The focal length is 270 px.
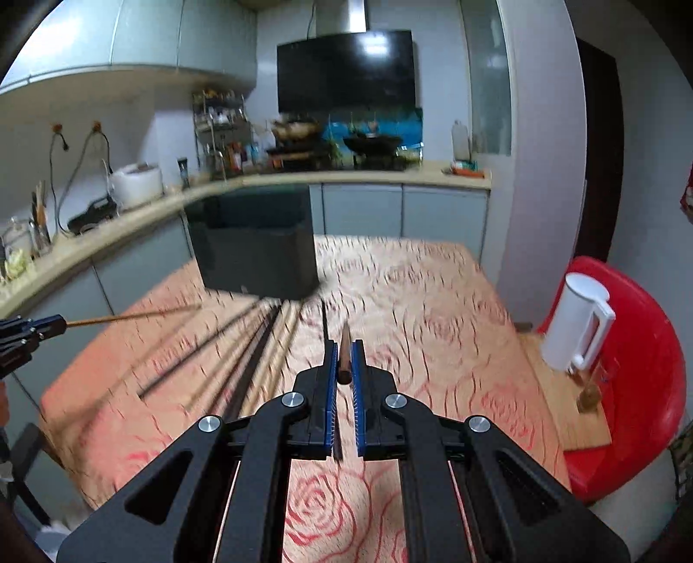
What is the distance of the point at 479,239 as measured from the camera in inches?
43.12

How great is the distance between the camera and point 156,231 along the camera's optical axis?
77.7 cm

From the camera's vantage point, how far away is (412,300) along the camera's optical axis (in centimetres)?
39.5

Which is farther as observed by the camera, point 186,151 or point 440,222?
point 186,151

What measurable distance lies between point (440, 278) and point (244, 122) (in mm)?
1702

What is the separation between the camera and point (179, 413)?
0.711 ft

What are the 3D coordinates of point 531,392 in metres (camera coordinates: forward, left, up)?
(0.220, -0.203, -0.117)

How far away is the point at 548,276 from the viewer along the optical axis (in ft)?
2.659

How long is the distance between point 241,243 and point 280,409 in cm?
34.8

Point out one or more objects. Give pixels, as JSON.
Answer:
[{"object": "dark brown wooden chopstick", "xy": [345, 338]}]

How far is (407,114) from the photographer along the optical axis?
1354mm

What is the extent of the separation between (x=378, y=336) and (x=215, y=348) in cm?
21.2

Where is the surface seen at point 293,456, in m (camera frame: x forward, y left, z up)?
(0.060, 0.014, -0.047)

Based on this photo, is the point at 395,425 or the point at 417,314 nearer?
the point at 395,425

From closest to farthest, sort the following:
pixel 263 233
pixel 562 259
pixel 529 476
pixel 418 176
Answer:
1. pixel 529 476
2. pixel 263 233
3. pixel 562 259
4. pixel 418 176

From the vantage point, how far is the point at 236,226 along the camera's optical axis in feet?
1.349

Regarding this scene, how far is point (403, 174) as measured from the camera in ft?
3.456

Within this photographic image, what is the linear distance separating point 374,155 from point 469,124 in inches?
26.73
